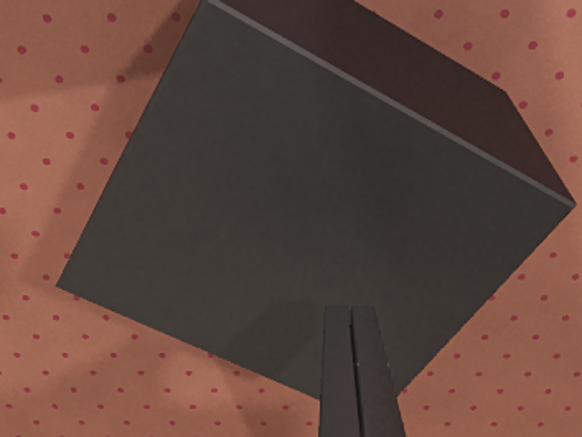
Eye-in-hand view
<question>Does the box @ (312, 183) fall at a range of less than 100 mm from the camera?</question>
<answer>No</answer>
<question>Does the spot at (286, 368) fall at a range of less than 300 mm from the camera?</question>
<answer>Yes</answer>
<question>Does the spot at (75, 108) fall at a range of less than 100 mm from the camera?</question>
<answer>No</answer>
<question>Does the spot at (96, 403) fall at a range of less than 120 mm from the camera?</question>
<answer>No</answer>
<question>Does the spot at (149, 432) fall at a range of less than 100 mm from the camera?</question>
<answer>No</answer>
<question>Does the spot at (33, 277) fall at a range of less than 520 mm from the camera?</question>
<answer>Yes</answer>
